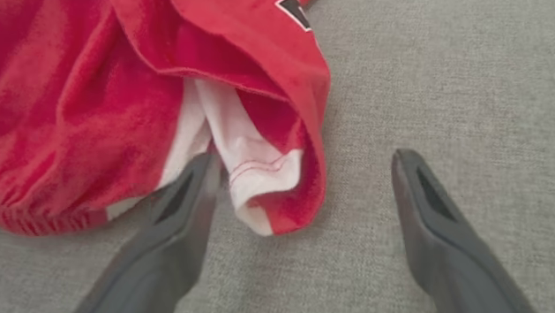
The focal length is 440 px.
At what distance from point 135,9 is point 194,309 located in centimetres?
9.4

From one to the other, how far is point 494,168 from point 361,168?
4.7cm

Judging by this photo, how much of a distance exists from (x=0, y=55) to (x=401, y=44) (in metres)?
0.170

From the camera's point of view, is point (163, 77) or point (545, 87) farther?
point (545, 87)

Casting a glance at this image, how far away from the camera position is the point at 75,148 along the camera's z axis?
136mm

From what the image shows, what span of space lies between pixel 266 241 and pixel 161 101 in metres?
0.058

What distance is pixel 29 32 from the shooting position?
5.77 inches

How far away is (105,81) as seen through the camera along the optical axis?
0.471 ft

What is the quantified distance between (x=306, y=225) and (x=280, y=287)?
0.90 inches

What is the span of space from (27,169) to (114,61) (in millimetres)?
43

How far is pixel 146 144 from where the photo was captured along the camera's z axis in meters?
0.143

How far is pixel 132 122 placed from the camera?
141 mm

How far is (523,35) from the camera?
205mm

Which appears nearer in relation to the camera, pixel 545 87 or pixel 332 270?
pixel 332 270

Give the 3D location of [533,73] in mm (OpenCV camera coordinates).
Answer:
(113, -37, 180)

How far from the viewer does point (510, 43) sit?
20.2cm

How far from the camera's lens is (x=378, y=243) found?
0.443 ft

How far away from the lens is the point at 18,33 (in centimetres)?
14.7

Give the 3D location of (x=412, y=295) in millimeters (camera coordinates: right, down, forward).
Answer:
(39, 40, 121)

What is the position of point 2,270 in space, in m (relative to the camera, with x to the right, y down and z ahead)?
(-0.097, 0.040, 0.162)

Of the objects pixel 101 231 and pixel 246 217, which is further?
pixel 101 231
